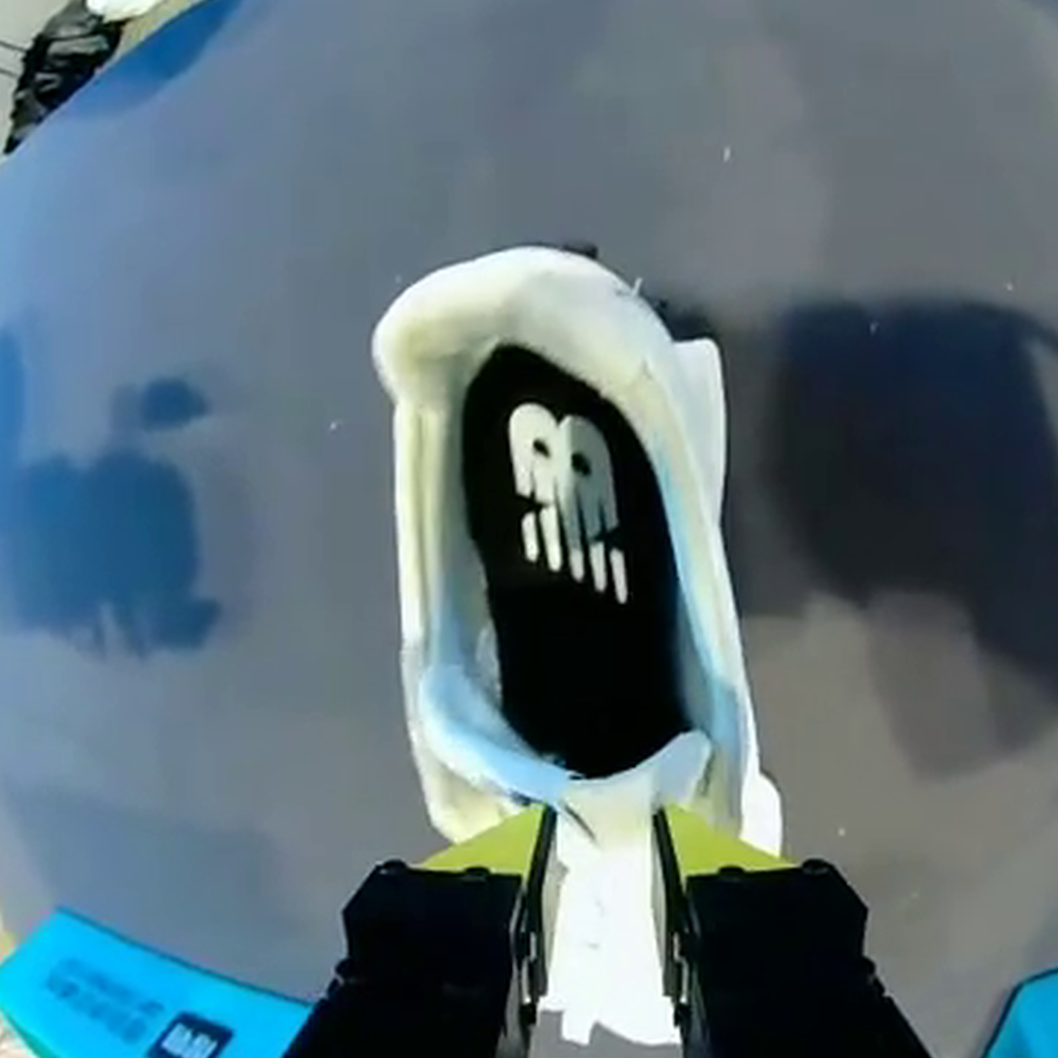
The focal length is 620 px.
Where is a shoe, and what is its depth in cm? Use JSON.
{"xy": [575, 681], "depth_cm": 19.5}
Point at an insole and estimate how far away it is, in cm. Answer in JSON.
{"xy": [570, 534], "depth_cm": 18.3}
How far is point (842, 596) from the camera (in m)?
0.216
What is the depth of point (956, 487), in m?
0.203
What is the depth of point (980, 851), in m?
0.228
